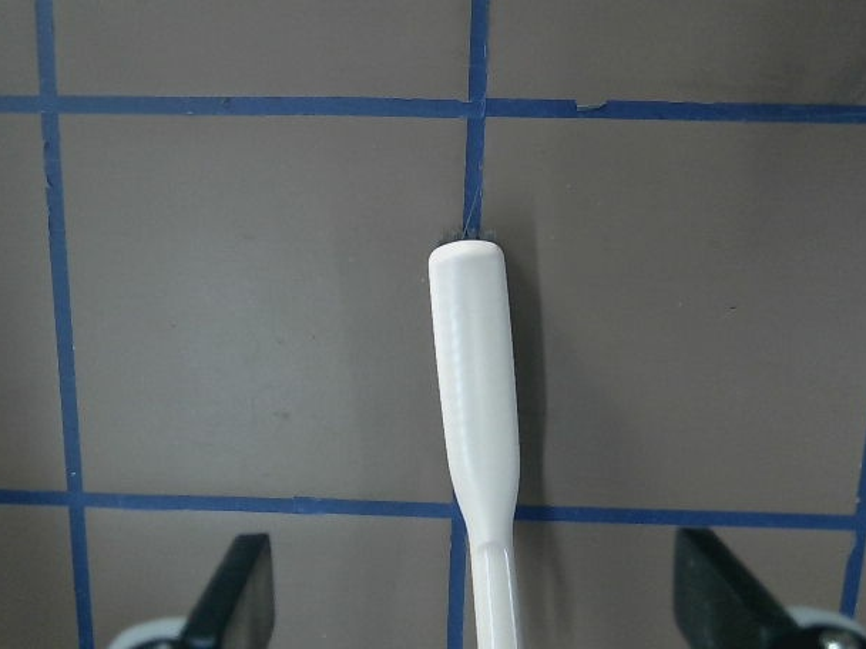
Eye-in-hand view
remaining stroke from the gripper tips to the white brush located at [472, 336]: 6.7 inches
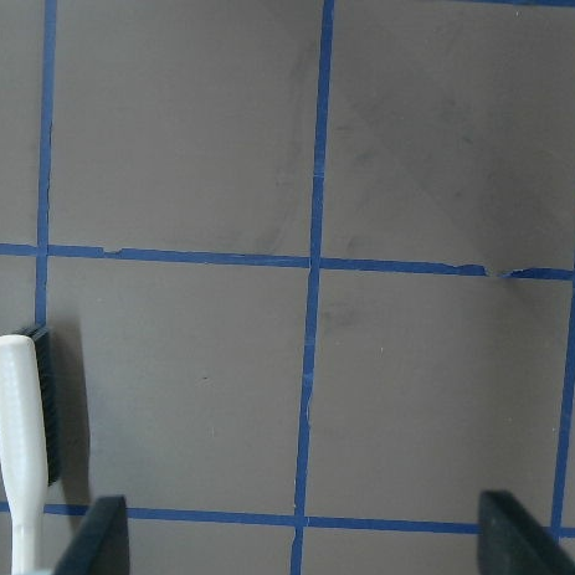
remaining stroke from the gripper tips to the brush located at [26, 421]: 12.0 inches
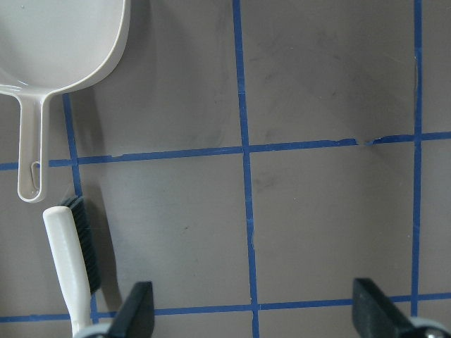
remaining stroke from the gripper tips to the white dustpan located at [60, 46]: 11.8 inches
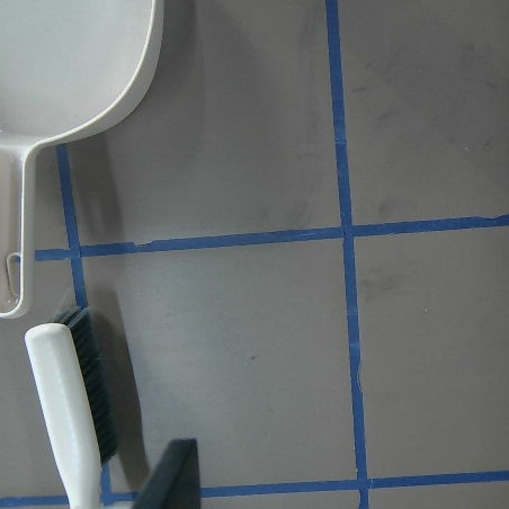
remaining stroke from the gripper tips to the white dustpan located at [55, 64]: 11.9 inches
